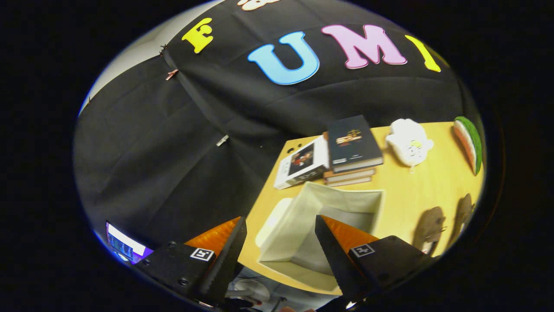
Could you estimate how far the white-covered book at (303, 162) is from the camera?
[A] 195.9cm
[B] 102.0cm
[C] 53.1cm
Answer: [C]
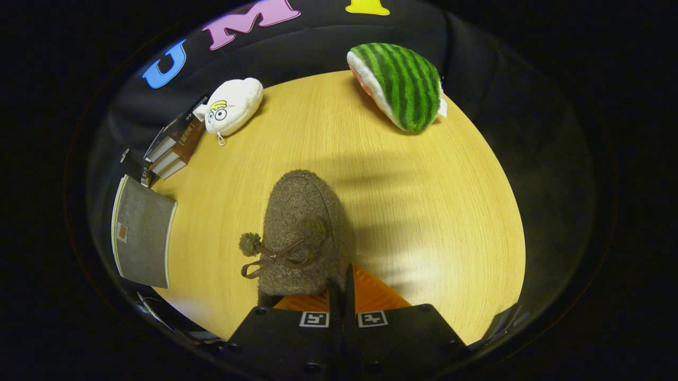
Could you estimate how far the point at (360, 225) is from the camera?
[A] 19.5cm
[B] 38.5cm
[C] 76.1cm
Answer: [A]
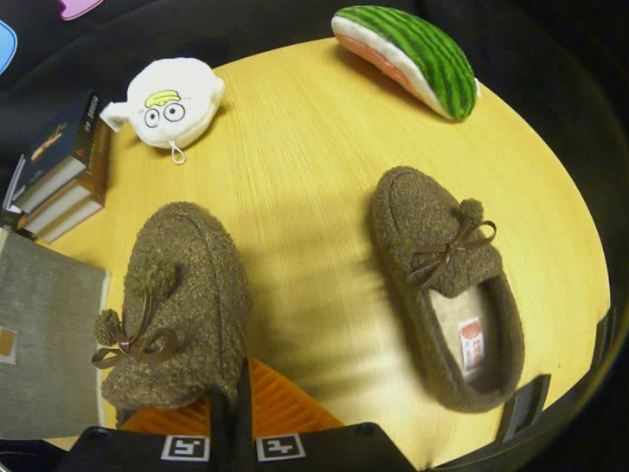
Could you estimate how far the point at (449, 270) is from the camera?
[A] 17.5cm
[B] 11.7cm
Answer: [A]
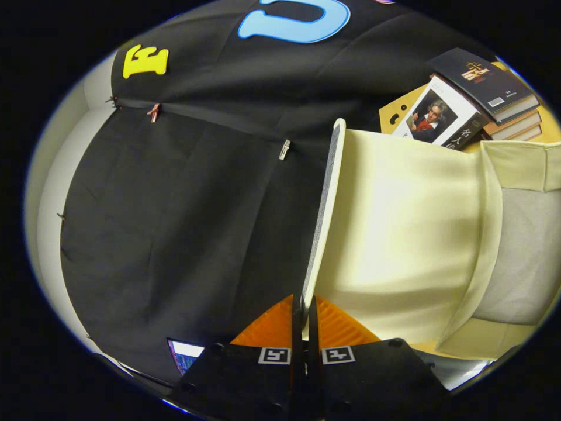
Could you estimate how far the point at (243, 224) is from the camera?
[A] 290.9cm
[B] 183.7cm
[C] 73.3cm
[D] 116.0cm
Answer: [C]
